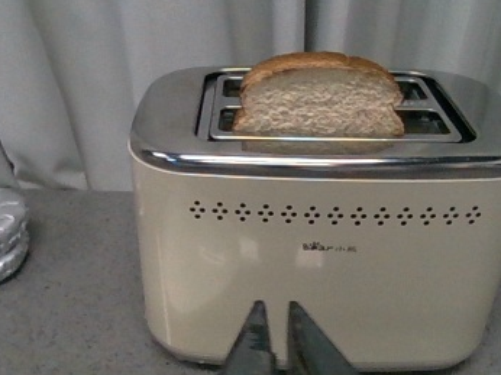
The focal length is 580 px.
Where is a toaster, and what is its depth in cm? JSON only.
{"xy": [385, 233], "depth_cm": 34.1}
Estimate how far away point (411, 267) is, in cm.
35.4
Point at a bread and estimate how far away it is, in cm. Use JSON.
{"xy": [303, 93], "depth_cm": 33.9}
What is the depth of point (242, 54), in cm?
57.6
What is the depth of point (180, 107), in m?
0.380
